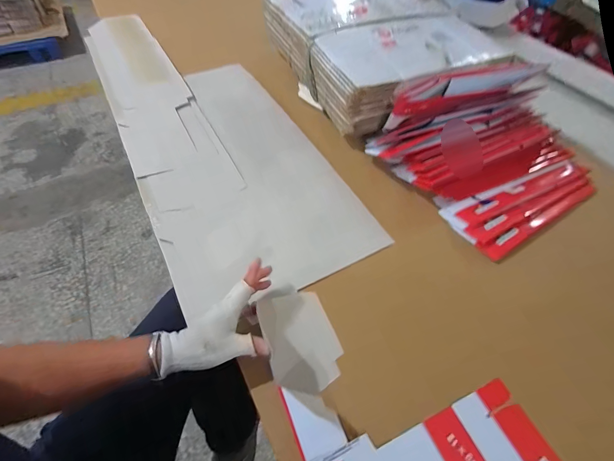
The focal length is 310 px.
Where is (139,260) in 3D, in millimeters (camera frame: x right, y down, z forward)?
(-732, 131, 1368)

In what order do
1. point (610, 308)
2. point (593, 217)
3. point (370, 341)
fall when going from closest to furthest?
point (370, 341)
point (610, 308)
point (593, 217)

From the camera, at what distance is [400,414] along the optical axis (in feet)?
1.318

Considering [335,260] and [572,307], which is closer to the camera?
[335,260]

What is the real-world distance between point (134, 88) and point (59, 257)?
967 mm

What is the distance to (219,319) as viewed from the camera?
0.396m

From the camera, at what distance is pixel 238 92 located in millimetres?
845

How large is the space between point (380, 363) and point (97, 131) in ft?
7.101

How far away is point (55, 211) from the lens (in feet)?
4.992

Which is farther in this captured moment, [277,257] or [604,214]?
[604,214]

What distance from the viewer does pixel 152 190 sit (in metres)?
0.610

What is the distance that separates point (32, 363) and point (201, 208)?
33.6 centimetres

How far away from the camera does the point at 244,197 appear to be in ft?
2.017

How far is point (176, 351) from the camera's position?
367 mm

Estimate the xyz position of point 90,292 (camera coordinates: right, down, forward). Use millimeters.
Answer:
(-872, 248, 1264)

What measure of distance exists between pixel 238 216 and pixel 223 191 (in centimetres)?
7.3

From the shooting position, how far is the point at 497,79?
2.036 ft

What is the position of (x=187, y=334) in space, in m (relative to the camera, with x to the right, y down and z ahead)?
(-0.147, 0.129, 0.387)

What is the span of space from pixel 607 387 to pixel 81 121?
2.631 m

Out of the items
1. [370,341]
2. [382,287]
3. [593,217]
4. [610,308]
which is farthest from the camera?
[593,217]

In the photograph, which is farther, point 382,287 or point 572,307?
point 572,307

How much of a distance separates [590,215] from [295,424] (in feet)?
2.502

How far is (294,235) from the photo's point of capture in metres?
0.566
